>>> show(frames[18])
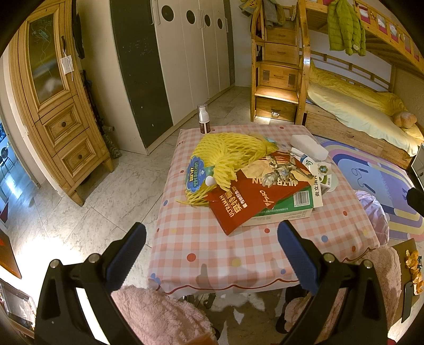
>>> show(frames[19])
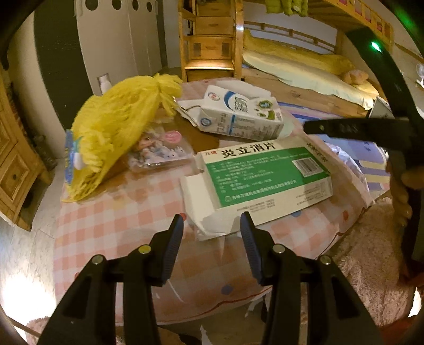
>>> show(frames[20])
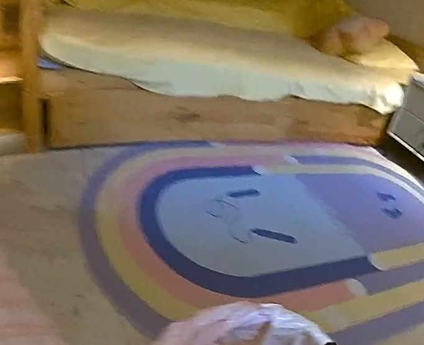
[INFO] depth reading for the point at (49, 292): 729 mm
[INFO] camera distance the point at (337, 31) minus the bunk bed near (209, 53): 640 mm
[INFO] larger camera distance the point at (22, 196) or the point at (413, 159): the point at (413, 159)
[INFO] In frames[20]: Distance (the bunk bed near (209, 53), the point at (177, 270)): 768 mm
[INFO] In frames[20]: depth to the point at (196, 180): 1199 mm
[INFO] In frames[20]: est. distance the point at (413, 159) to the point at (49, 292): 1661 mm
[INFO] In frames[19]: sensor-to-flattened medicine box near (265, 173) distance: 156 mm
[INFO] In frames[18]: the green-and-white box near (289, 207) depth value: 255 mm
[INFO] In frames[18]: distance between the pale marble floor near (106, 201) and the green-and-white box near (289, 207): 1049 mm
